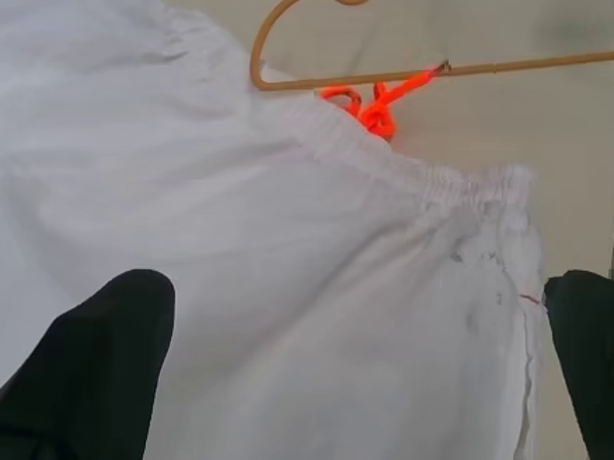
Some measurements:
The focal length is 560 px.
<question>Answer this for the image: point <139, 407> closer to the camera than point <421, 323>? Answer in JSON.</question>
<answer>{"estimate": true}</answer>
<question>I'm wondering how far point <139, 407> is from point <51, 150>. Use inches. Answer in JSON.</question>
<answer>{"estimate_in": 7.5}</answer>
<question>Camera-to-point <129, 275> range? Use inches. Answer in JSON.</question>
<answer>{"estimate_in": 3.8}</answer>
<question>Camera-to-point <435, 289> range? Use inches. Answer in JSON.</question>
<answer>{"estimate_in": 7.9}</answer>
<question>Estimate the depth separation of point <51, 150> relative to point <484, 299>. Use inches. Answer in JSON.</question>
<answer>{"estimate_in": 1.9}</answer>
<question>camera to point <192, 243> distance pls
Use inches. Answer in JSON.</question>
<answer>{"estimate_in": 8.4}</answer>
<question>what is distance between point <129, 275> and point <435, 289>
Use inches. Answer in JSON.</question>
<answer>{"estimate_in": 5.2}</answer>
